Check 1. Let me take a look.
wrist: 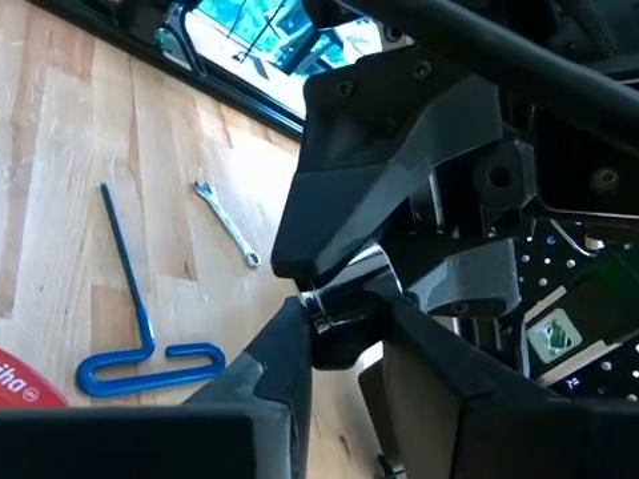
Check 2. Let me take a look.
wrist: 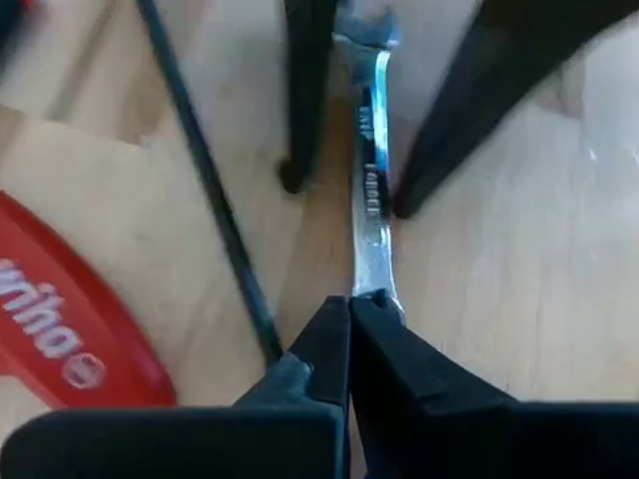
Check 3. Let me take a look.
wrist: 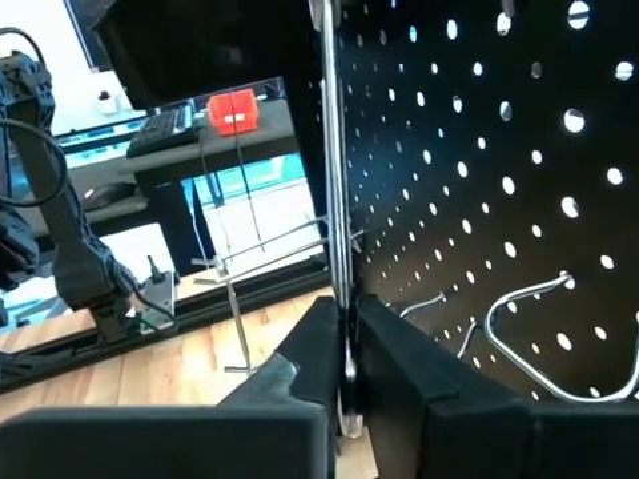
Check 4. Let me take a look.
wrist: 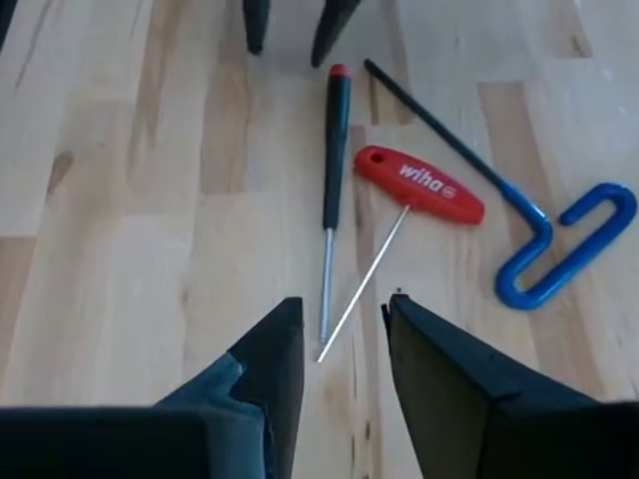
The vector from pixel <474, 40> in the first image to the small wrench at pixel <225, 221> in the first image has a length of 38.4 cm.
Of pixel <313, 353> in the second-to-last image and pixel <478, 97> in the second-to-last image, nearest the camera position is pixel <313, 353> in the second-to-last image.
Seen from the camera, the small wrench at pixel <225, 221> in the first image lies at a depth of 43.2 cm.
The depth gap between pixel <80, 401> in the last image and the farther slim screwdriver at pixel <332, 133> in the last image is 5.7 cm.
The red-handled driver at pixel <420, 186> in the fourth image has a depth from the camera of 23.8 cm.
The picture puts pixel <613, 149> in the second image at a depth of 14.4 cm.
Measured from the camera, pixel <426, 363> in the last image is 7.9 cm away.
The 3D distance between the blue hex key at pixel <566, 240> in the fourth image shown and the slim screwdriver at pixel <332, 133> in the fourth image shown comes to 14.6 cm.
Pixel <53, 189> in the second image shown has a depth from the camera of 10.5 cm.
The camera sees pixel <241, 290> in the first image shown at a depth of 38.8 cm.
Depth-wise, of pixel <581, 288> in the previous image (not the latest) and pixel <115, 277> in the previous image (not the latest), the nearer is pixel <581, 288> in the previous image (not the latest).
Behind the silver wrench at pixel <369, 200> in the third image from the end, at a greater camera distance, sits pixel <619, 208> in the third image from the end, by 2.1 cm.
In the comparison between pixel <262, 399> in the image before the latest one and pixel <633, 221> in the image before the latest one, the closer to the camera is pixel <262, 399> in the image before the latest one.
